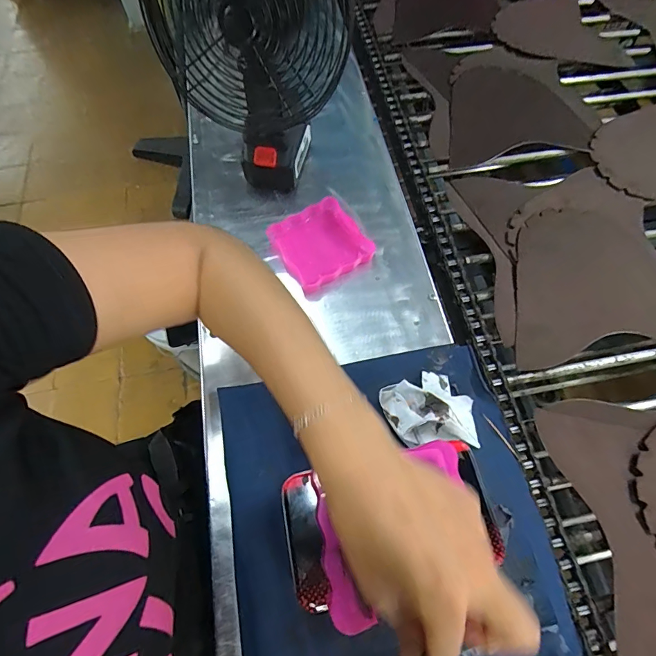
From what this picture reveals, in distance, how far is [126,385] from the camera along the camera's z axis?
122.0cm

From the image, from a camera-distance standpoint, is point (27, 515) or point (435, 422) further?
point (435, 422)

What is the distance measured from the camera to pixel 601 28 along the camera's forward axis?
78.4 centimetres

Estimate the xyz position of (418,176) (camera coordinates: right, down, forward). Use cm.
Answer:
(13.8, -23.2, 61.0)

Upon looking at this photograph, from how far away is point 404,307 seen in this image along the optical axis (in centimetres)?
49.4

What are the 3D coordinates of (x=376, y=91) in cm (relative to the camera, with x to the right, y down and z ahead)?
(8.1, -40.0, 67.6)

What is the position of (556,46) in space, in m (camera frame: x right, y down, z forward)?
(0.436, -0.537, 0.762)

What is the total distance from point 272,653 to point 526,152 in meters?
0.715

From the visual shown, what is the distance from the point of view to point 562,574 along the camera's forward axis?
1.290ft

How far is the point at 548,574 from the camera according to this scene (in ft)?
1.250

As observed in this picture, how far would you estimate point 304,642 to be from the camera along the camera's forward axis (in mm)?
344

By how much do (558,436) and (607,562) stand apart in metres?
0.124

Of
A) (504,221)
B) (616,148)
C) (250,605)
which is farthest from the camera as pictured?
(616,148)

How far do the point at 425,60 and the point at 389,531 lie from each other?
79.4 centimetres

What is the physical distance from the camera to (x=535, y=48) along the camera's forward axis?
75.7cm

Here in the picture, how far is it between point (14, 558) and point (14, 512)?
0.019 metres

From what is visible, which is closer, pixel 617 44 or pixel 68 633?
pixel 68 633

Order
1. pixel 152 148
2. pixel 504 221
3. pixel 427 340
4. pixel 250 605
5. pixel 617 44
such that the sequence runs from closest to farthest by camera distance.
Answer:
pixel 250 605 < pixel 427 340 < pixel 504 221 < pixel 617 44 < pixel 152 148

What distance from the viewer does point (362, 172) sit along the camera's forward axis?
0.583 m

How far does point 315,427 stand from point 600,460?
376mm

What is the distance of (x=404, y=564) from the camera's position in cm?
19.4

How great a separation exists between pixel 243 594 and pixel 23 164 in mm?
1887
